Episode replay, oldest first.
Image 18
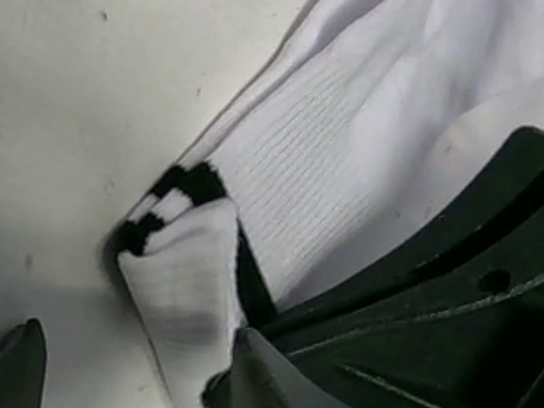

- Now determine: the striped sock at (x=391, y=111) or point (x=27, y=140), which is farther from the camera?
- I think the striped sock at (x=391, y=111).
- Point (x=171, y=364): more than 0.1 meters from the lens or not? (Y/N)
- Y.
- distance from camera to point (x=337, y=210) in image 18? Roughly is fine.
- That's 0.23 meters.
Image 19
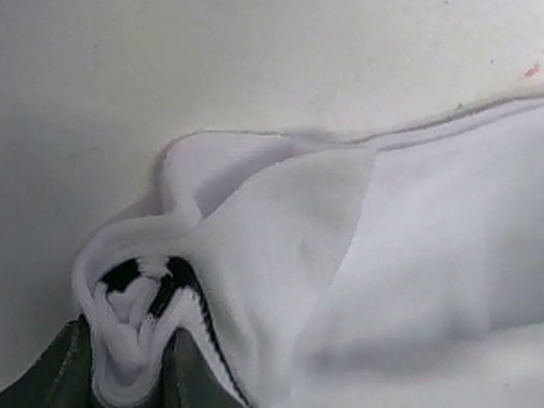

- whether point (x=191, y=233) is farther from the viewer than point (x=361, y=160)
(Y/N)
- N.
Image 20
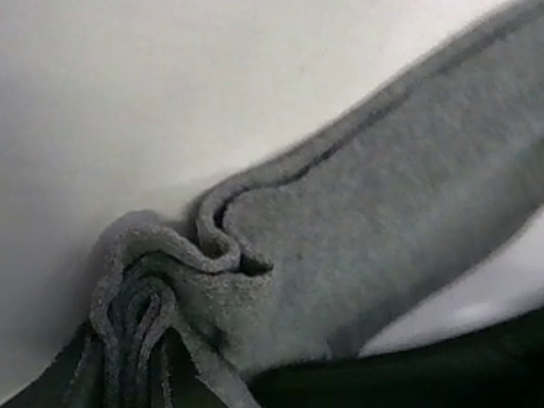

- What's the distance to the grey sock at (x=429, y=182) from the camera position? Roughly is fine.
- Looks like 0.19 meters.
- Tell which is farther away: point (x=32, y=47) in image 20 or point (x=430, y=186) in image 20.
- Point (x=430, y=186) in image 20 is farther.
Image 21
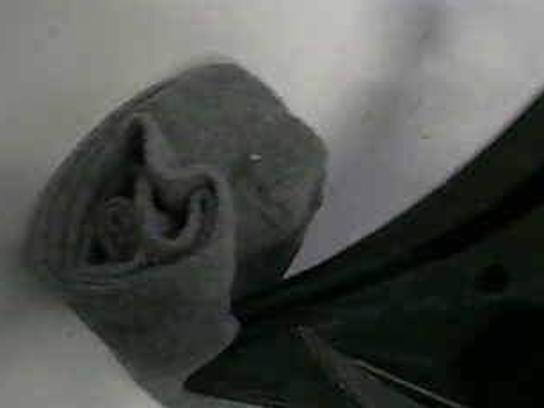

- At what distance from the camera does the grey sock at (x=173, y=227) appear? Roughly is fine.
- Roughly 0.17 meters from the viewpoint.
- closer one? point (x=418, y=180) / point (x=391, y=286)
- Point (x=391, y=286), by the look of it.
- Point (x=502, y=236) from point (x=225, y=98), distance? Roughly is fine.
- Estimated: 0.08 meters.
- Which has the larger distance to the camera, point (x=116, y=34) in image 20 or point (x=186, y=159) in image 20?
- Looks like point (x=186, y=159) in image 20.
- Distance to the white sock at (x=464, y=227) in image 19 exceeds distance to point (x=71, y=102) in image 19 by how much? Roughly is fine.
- Roughly 0.10 meters.
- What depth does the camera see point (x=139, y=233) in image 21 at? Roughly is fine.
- It's 0.16 meters away.
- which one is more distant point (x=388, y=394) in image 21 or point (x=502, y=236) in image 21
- It's point (x=502, y=236) in image 21.
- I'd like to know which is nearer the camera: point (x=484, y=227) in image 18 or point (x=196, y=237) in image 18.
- Point (x=196, y=237) in image 18 is in front.
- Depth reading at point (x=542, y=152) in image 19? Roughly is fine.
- 0.23 meters or so.
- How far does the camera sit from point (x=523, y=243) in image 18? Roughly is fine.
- It's about 0.19 meters away.
